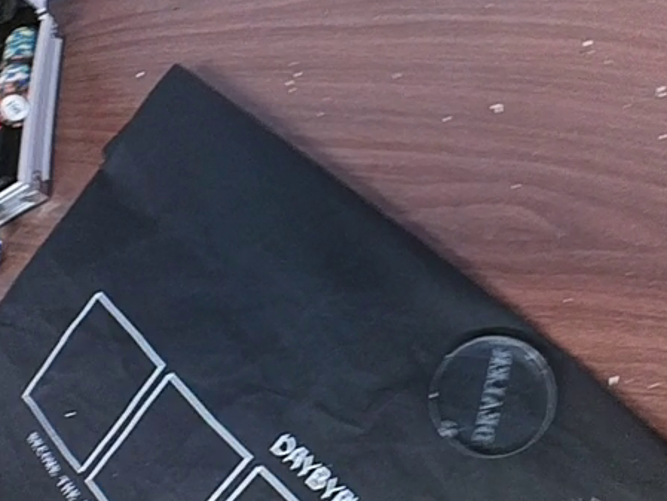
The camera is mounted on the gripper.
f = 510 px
- the dark round button seen at (492, 393) depth from viewpoint (millimeters): 230
- estimated 3D distance, the dark round button seen at (492, 393) to point (658, 348) (millimeters): 95
- distance from camera to point (658, 348) (millimeters): 222
- which farther point (508, 335) vs point (315, 5): point (315, 5)
- more distant: point (517, 122) or point (348, 69): point (348, 69)
- point (61, 176) distance from point (508, 335) (millimeters): 350
